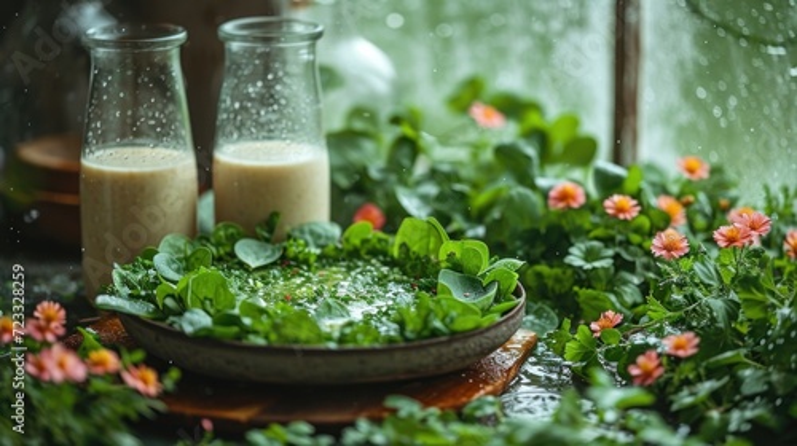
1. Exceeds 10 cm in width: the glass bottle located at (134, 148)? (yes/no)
no
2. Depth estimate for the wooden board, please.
Maybe 106.3 cm.
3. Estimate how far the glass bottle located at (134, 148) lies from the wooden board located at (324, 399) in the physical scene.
About 26.8 cm.
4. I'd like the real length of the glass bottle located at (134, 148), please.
Approximately 18.6 cm.
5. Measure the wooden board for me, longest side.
That's around 25.3 cm.
